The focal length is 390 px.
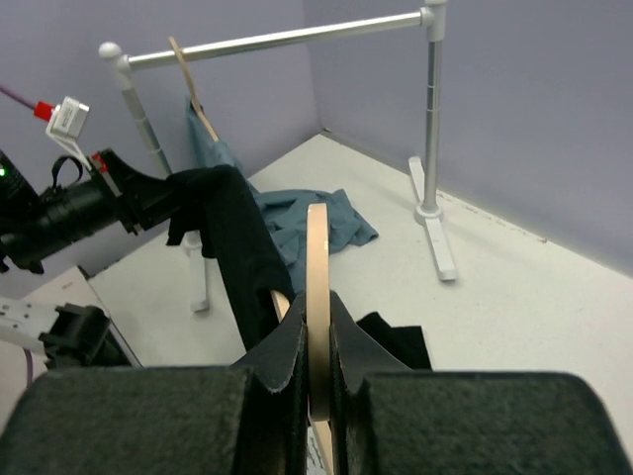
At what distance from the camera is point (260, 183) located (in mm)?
995

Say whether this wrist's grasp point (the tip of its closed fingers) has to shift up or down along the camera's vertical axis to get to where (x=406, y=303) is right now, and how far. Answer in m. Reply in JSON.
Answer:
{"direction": "down", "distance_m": 0.089}

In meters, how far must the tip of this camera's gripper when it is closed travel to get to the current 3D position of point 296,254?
0.590

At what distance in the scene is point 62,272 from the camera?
33.22 inches

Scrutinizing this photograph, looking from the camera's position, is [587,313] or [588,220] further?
[588,220]

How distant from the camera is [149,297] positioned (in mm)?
784

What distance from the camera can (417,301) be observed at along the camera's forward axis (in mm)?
700

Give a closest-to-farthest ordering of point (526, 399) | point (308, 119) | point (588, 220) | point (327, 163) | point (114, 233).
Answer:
1. point (526, 399)
2. point (588, 220)
3. point (114, 233)
4. point (327, 163)
5. point (308, 119)

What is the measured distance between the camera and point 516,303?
2.204 ft

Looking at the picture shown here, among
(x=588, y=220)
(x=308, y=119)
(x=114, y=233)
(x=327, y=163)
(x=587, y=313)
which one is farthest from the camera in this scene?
(x=308, y=119)

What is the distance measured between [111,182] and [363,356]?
16.63 inches

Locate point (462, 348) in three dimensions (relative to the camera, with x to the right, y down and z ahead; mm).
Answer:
(224, 170, 628)

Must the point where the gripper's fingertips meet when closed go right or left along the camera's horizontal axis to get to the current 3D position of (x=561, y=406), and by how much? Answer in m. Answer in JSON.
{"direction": "right", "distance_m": 0.021}

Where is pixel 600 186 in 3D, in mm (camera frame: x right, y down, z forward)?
(476, -98, 662)

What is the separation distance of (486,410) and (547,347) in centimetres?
69.0

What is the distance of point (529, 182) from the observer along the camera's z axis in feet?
2.487

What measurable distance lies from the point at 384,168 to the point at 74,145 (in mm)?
708

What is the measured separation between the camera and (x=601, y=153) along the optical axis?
631 mm

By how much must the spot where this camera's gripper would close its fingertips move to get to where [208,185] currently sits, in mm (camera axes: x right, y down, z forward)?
(-137, -87, 313)

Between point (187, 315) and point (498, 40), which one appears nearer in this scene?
point (498, 40)

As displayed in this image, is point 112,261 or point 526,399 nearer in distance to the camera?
point 526,399

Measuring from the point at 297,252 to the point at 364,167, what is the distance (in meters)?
0.356

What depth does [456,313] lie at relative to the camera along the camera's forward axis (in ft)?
2.211

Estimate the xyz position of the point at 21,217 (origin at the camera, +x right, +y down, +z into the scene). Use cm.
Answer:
(-31.3, -2.7, 39.7)

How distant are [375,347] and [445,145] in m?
0.846

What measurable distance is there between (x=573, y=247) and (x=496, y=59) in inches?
14.89

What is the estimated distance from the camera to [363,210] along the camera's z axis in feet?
2.886
